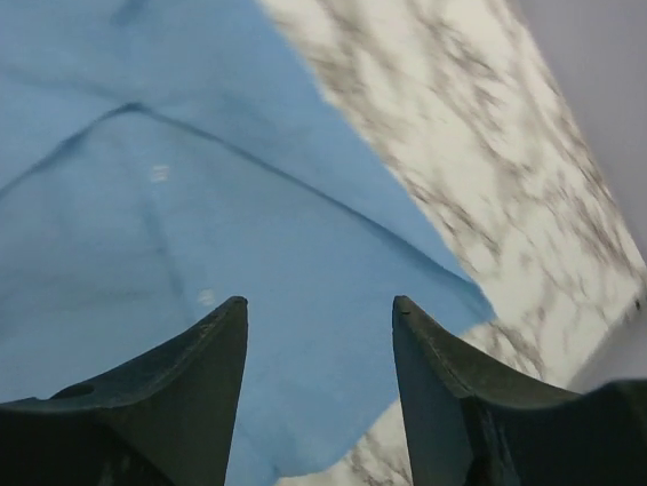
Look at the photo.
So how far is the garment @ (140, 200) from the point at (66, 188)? About 45mm
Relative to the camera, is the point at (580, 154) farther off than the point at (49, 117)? Yep
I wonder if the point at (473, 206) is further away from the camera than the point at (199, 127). Yep
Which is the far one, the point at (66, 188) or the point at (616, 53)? The point at (616, 53)
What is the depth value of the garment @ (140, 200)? About 314mm
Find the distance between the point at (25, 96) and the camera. About 292mm
